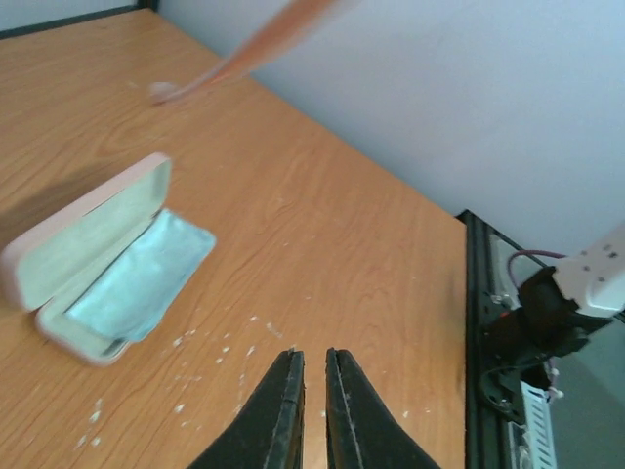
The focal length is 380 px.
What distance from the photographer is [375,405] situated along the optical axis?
6.5cm

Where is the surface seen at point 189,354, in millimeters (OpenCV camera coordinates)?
(-105, 104, 334)

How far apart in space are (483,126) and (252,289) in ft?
1.682

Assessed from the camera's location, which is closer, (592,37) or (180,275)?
(180,275)

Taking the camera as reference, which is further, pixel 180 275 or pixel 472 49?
pixel 472 49

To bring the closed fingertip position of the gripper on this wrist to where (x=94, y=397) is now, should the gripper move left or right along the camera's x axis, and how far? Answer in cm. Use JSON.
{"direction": "left", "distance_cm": 16.1}

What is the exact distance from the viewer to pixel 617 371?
25.86 inches

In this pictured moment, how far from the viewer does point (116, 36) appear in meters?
0.574

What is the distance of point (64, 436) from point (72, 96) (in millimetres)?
383

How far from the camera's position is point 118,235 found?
0.343m

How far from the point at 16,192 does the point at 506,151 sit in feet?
2.346

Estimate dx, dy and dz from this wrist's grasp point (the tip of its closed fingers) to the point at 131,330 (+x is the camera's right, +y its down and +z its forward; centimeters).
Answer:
(-14.6, 4.3, 21.4)

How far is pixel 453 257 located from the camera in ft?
2.089

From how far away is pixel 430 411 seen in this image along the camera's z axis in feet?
1.370

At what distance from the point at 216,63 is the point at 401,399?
0.611 metres

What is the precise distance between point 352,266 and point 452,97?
14.49 inches

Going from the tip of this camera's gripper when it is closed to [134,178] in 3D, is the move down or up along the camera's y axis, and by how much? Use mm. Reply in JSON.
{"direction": "up", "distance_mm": 83}

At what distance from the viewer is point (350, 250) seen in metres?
0.521

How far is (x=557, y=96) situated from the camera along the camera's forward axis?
607 mm

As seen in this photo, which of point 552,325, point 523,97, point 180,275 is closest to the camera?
point 180,275

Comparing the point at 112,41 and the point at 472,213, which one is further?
the point at 472,213

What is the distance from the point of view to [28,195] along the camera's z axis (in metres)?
0.353

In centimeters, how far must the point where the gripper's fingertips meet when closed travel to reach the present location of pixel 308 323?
32.4

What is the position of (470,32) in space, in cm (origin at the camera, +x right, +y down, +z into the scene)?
(25.3, -31.8, 59.3)

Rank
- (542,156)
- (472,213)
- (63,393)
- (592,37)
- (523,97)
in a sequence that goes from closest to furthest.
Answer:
(63,393)
(592,37)
(523,97)
(542,156)
(472,213)

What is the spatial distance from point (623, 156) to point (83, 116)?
0.809 metres

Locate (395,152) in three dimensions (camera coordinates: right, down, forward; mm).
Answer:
(167, -160, 738)
